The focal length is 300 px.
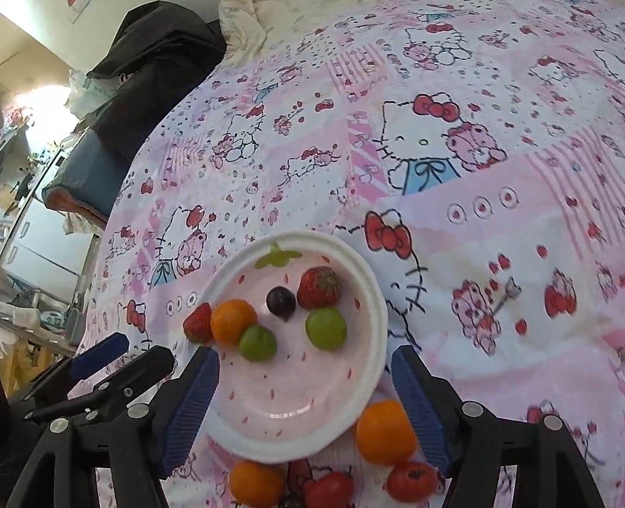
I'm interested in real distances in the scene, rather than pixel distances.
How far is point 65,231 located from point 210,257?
0.823 m

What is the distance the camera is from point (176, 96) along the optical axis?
0.820 meters

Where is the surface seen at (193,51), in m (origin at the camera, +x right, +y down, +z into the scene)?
(-0.428, -0.755, 0.855)

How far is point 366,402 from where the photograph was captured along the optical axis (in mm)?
171

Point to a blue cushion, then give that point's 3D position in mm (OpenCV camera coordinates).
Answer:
[84, 169], at (-457, -181, 459)

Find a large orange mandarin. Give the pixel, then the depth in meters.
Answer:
(385, 431), 0.148 meters

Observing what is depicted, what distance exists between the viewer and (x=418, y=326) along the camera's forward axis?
198 mm

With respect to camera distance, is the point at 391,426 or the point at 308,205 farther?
the point at 308,205

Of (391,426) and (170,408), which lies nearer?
(170,408)

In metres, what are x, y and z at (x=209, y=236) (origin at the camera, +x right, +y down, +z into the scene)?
(-0.122, -0.022, 0.344)

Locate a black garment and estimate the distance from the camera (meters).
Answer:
[157,62], 0.786 meters

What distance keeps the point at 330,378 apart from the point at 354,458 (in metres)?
0.067

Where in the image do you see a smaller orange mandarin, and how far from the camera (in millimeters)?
(257, 483), 167 millimeters

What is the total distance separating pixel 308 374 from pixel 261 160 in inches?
10.66

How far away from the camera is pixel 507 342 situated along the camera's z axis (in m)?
0.158

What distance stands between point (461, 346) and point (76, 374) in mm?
277

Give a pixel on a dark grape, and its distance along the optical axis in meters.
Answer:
(294, 507), 0.159 meters

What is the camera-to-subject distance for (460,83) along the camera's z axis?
0.859 feet

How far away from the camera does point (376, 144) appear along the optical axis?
28.3 centimetres

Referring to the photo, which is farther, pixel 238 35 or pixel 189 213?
pixel 238 35

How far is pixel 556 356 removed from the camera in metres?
0.133

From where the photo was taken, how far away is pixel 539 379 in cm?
13.3
